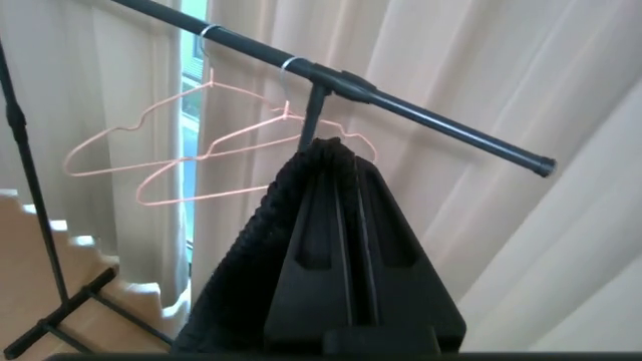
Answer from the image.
> Tell me the distance from the viewpoint to the spot at pixel (418, 218).
The spot at pixel (418, 218) sits about 68.6 cm away.
> Which object lies further away from the lens, the spot at pixel (246, 91) or the spot at pixel (102, 250)?
That would be the spot at pixel (102, 250).
> What distance separates the spot at pixel (419, 101) from the camera?
The spot at pixel (419, 101) sits about 61.1 cm away.
> Depth of the spot at pixel (314, 157) from the viewer?
12.1 cm.
